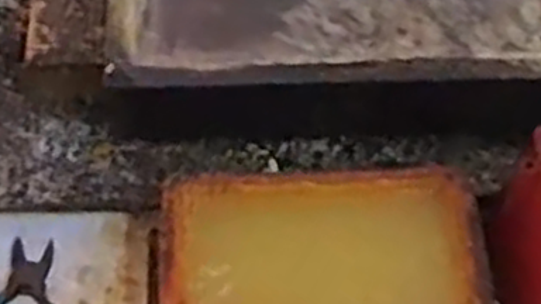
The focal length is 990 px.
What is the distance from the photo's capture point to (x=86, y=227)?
2.297ft

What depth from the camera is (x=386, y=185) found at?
2.163 feet

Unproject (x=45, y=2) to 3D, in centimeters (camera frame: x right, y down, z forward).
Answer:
(-16.2, -10.8, 72.1)

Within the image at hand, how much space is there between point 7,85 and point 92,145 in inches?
3.52

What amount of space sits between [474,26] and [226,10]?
0.175 m

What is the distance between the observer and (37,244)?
69.4 centimetres

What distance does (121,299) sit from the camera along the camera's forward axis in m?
0.677

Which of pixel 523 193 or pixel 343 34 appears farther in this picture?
pixel 343 34

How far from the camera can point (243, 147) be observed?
734 mm

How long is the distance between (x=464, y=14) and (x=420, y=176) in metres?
0.126

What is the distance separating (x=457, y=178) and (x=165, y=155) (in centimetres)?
21.5

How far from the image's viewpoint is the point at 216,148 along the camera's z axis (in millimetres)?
732

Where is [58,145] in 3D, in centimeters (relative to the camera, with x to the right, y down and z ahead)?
(-15.7, -0.5, 73.8)

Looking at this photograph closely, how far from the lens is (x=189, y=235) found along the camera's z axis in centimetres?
63.0

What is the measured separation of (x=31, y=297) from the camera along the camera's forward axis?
0.671m

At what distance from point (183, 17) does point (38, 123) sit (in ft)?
0.467

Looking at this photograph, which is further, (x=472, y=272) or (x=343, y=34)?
(x=343, y=34)

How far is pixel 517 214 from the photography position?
2.021ft

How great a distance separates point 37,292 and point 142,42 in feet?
0.605

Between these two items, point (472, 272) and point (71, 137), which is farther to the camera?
point (71, 137)

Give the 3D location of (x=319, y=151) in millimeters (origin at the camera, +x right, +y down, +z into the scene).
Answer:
(36, 0, 734)
